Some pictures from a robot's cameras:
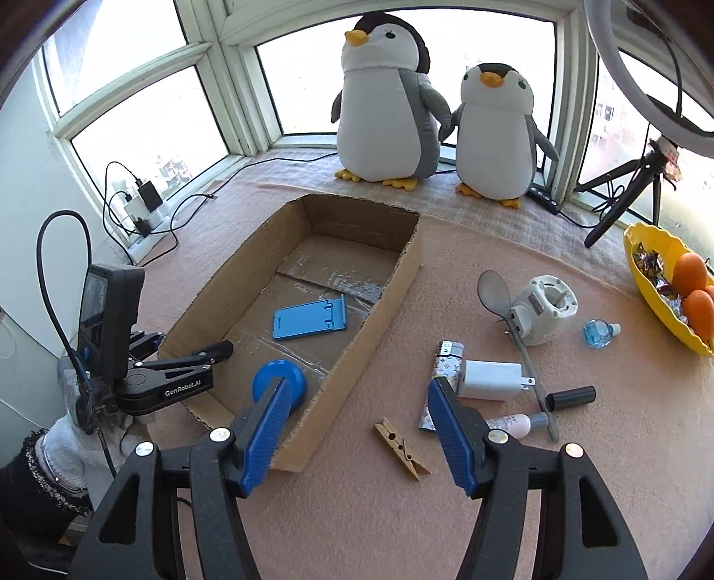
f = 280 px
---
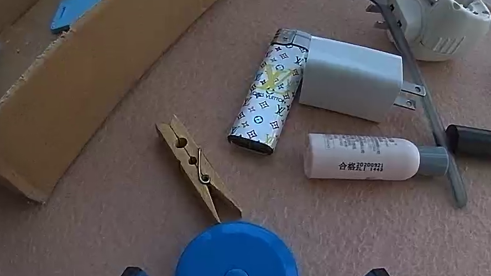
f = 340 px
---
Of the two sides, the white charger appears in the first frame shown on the right.
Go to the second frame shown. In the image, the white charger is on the right.
